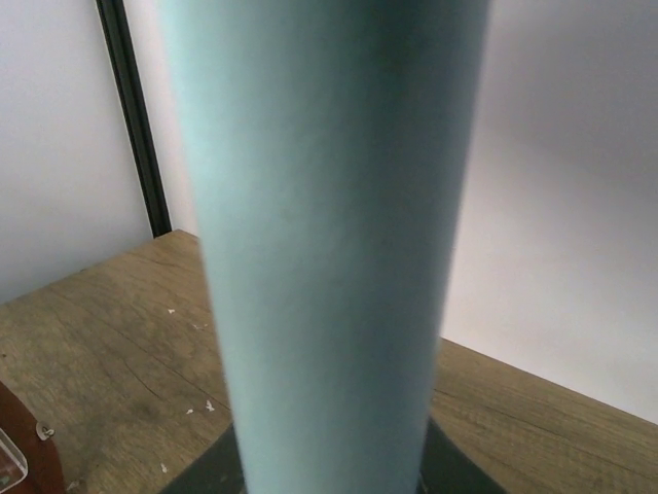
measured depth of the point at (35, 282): 65.9 cm.
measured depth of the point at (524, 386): 42.7 cm.
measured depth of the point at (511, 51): 33.7 cm.
